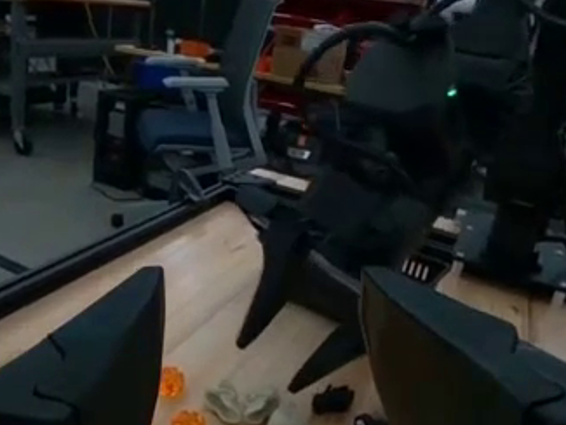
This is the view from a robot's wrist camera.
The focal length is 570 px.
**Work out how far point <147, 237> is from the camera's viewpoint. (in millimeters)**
About 617 mm.

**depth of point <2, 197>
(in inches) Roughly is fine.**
It's 106 in away.

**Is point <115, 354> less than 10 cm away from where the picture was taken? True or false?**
True

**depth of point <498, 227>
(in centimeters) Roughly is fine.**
Depth: 67 cm.

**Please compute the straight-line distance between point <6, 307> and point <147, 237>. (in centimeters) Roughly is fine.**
I get 20 cm.

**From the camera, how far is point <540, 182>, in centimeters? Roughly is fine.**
Looks like 62 cm.

